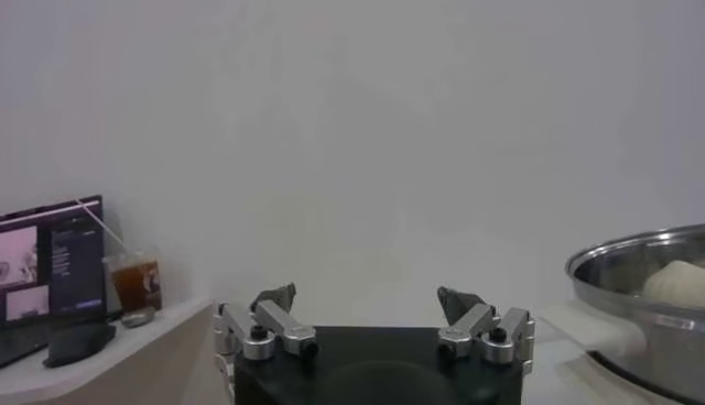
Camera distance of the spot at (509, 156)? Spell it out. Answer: Sixty-six centimetres.
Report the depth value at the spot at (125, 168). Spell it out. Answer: Seventy-three centimetres.
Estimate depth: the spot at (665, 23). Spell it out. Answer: Sixty-two centimetres.
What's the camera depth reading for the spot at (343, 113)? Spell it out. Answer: Sixty-eight centimetres.
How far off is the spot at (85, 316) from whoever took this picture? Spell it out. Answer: Sixty-nine centimetres.
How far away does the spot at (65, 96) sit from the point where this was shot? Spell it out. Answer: Seventy-three centimetres.
